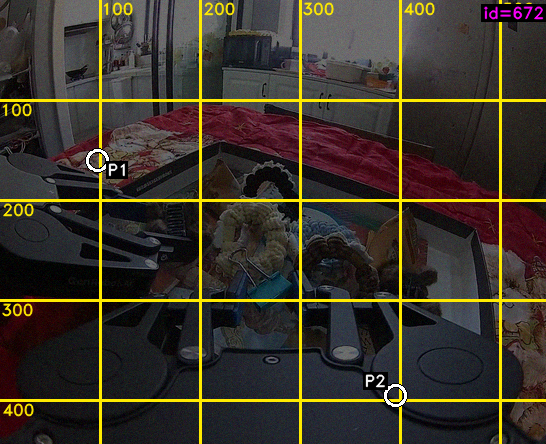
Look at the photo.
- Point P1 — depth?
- 13.4 inches
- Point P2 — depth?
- 1.6 inches
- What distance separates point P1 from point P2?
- 17.8 inches
